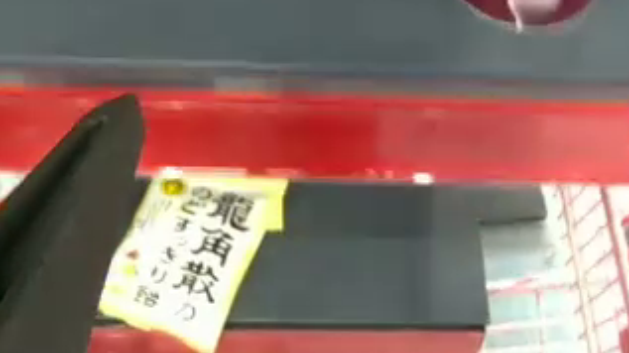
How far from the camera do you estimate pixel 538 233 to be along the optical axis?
122.6 centimetres

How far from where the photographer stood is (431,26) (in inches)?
10.06

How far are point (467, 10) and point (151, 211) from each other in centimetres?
45.7

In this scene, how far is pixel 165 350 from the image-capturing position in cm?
63.6

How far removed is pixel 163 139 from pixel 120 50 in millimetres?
38

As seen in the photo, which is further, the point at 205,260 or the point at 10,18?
the point at 205,260

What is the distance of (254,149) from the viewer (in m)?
0.26

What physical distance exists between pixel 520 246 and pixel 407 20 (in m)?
1.03

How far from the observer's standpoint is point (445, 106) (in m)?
0.25

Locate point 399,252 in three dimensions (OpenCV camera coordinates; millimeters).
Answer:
(85, 76, 653)

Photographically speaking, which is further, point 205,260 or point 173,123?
point 205,260

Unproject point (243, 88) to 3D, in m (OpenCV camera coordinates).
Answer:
(-0.027, -0.033, 0.247)

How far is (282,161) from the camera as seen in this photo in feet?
0.87

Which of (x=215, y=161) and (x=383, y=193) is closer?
(x=215, y=161)

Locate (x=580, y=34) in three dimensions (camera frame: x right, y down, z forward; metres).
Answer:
(0.106, -0.057, 0.253)

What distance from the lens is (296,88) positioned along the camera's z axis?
24.6 centimetres

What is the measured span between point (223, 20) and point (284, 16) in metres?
0.02

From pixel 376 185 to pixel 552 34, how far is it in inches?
17.29

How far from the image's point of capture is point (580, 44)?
25.1 cm

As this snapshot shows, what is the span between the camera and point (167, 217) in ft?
2.11

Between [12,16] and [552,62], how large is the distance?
0.699 feet
